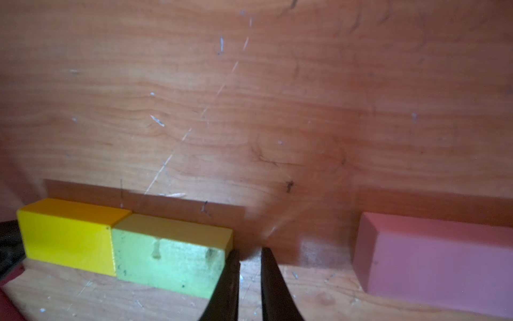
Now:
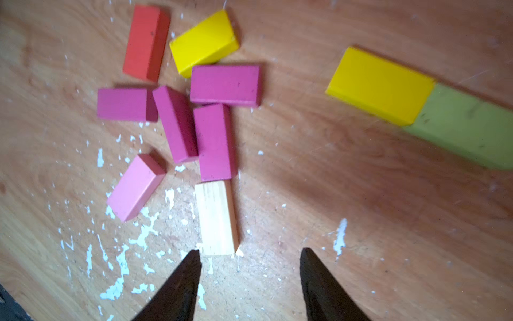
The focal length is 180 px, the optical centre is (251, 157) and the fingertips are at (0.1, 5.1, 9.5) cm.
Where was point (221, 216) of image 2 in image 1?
out of view
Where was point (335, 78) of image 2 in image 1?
[28, 247]
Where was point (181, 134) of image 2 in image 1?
out of view
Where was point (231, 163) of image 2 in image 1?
out of view
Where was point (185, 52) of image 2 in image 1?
out of view
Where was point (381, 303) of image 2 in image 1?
out of view
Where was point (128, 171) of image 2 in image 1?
out of view
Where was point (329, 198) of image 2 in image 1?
out of view
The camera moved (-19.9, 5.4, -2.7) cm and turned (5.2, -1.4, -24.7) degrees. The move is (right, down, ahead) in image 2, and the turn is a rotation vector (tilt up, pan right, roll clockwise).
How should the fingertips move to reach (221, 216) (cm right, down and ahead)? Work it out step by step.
Match in image 1: out of view, so can't triangulate
Depth: about 16.1 cm
Right of the camera: about -2.8 cm
Down from the camera: about 4.9 cm
From the fingertips = (right, down, depth) - fingertips = (-2.8, 4.9, 16.1) - (0.1, 5.1, 9.5) = (-2.9, -0.2, 6.6) cm
Is that point where the fingertips would close? no
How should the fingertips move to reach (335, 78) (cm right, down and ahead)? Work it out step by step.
Match in image 1: (28, 247)
Lens distortion: small
Corrected for the turn = (28, 247) rotated by (-5.2, 1.4, 24.7) degrees = (13, 162)
Shift in x = 13 - 335 = -322 px
Pixels from centre = 13 - 251 = -238 px
Depth = (focal length * move right - pixels from centre * move ahead) / shift = (180 * (-19.9) - (-238) * (-2.7)) / (-322) = (-3582 - 642.6) / (-322) = -4224.6 / (-322) = 13.1 cm
Right of the camera: about 6.1 cm
Down from the camera: about -5.4 cm
From the fingertips = (right, down, depth) - fingertips = (6.1, -5.4, 13.1) - (0.1, 5.1, 9.5) = (6.0, -10.5, 3.6) cm
Is that point where the fingertips would close? no
